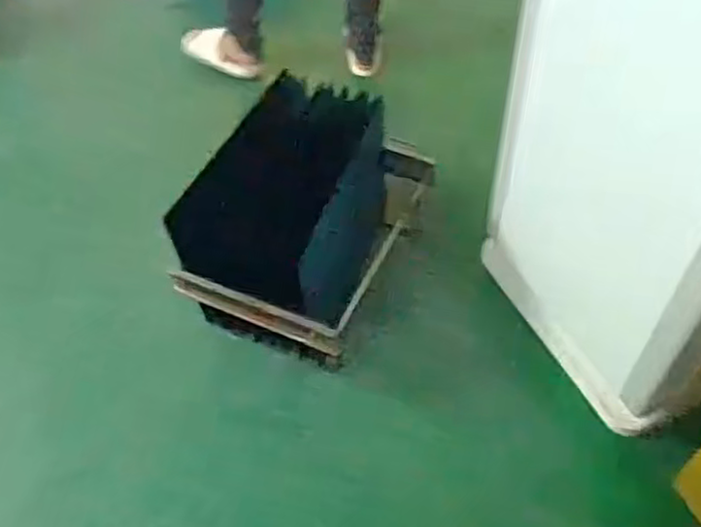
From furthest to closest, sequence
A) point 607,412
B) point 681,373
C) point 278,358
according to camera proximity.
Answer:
point 278,358
point 607,412
point 681,373

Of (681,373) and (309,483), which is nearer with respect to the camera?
(681,373)

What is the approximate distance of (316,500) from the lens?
1.720m

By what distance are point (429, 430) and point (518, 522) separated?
0.280 meters

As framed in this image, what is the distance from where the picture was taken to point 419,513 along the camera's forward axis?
1.669m

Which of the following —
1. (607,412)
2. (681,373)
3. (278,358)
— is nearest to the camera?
(681,373)

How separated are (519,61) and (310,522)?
44.74 inches

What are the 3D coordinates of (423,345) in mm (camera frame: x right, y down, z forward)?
(180, 201, 1780)

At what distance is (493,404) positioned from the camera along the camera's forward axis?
1698 millimetres

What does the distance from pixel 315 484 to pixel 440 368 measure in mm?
407

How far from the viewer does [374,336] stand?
179.1 centimetres

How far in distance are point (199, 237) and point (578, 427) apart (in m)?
0.944

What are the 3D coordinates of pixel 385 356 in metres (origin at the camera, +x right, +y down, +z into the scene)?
(0.087, 0.227, 1.776)

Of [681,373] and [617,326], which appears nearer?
[681,373]

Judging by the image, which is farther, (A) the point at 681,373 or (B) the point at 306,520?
(B) the point at 306,520

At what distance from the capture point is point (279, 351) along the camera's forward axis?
176.9cm

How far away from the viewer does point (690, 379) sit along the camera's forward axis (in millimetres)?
1426

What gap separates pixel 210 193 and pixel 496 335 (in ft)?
2.508

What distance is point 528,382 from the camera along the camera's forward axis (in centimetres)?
168.7

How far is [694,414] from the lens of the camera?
4.949 feet

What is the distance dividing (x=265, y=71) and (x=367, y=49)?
1.150ft

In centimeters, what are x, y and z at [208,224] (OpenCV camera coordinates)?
(-31.5, -8.7, 160.9)

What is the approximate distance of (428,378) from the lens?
174.4cm
